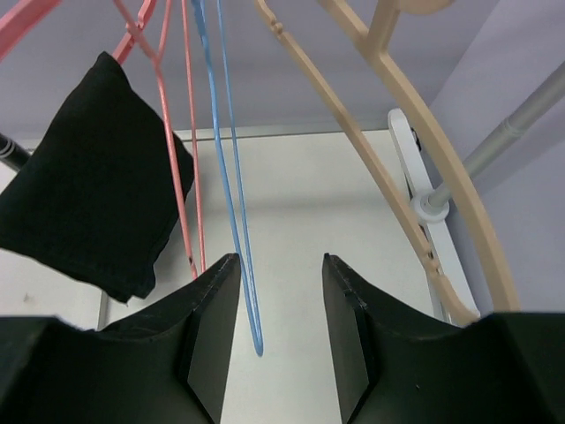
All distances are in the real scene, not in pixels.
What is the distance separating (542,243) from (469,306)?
155 mm

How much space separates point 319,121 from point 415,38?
21.0cm

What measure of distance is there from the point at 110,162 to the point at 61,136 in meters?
0.05

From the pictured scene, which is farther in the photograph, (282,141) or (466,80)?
(282,141)

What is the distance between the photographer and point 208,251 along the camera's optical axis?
0.56m

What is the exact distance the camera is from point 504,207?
17.62 inches

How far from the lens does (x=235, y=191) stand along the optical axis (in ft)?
1.94

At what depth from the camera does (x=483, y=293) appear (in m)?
0.50

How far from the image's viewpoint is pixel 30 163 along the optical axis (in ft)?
1.02

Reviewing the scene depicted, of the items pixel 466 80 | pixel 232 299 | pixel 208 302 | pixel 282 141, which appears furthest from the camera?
pixel 282 141

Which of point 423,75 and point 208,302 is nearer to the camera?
point 208,302

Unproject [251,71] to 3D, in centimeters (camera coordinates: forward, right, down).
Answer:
(52.0, -4.2, -20.7)

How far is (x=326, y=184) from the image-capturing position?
1.954 ft

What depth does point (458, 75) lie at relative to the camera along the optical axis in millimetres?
535

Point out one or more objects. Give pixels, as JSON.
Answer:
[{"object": "thin light-blue wire hanger", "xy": [234, 225]}]

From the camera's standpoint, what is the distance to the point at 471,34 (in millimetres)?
481

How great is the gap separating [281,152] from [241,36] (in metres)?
0.21

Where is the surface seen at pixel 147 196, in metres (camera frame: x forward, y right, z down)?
(0.431, -0.163, -0.017)
